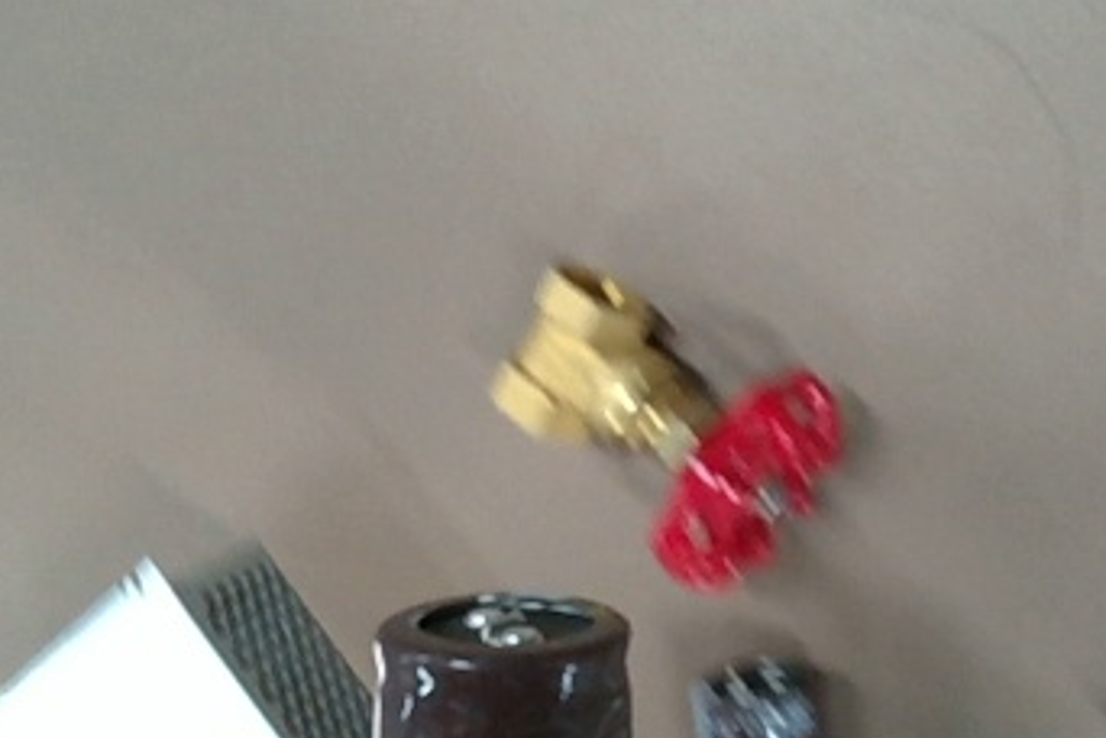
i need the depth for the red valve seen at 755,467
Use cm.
Roughly 24.8 cm.

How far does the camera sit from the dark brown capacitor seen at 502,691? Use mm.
It's about 142 mm away.

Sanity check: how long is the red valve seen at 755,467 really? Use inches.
I make the red valve seen at 755,467 about 1.9 in.

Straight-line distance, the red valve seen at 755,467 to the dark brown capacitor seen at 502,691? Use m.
Roughly 0.117 m in a straight line.

